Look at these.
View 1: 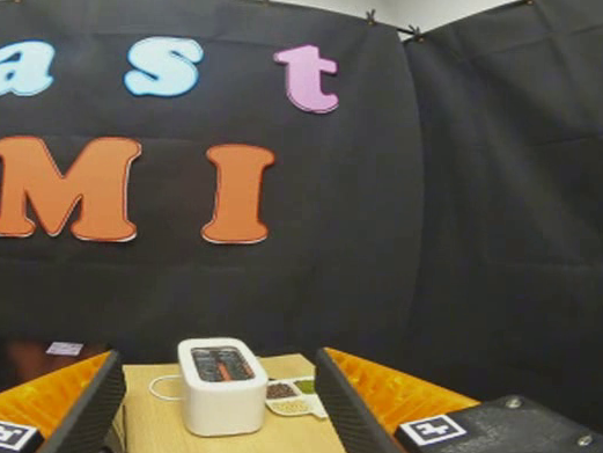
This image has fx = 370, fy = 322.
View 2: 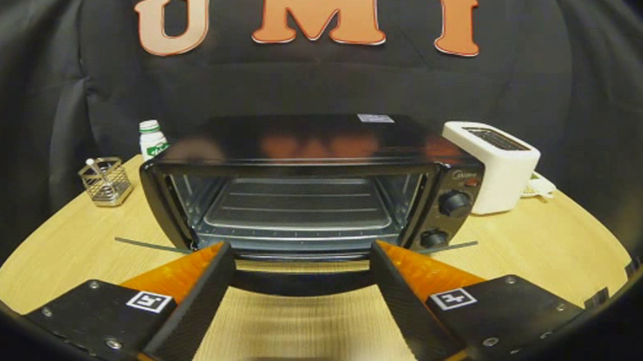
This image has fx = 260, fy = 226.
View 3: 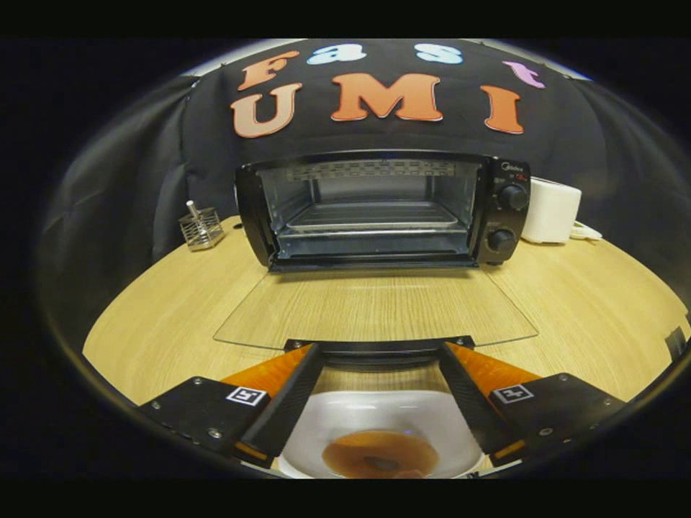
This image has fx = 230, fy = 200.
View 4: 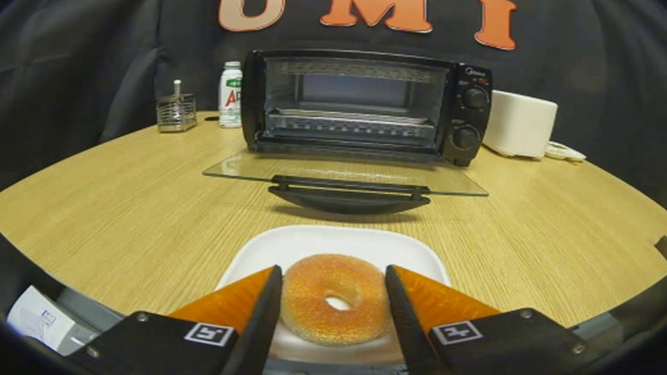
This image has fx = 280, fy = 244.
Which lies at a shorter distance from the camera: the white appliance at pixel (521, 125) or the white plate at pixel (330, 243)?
Closer: the white plate
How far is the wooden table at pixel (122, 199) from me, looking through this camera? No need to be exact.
26 cm or so.
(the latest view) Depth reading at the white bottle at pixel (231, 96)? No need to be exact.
The white bottle at pixel (231, 96) sits about 57 cm away.
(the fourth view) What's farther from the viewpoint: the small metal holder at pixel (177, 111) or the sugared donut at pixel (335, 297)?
the small metal holder
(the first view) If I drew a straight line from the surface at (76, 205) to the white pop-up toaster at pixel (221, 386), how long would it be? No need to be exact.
62 cm or so.
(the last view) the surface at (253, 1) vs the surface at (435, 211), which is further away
The surface at (253, 1), I'd say.
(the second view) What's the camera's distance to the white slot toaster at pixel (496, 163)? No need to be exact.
About 35 cm.
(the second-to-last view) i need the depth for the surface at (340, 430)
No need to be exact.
Close to 11 cm.
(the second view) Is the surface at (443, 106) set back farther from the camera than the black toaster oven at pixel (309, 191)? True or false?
True
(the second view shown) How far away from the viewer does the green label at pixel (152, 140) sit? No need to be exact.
39 cm, roughly.
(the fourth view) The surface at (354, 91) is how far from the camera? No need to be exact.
Looks like 51 cm.
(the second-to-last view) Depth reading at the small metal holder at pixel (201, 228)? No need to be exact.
48 cm or so.
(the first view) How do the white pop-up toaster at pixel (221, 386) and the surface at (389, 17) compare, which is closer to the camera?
Closer: the white pop-up toaster at pixel (221, 386)
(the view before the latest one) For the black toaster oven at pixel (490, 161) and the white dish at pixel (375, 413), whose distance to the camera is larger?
My answer is the black toaster oven.
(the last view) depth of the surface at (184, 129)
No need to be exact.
The depth is 56 cm.
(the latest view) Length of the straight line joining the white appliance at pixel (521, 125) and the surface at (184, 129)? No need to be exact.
It's about 73 cm.
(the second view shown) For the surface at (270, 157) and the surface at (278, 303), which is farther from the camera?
I think the surface at (278, 303).
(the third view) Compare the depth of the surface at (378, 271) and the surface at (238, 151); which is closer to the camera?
I'd say the surface at (378, 271).
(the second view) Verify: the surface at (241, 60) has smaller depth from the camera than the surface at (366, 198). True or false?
False
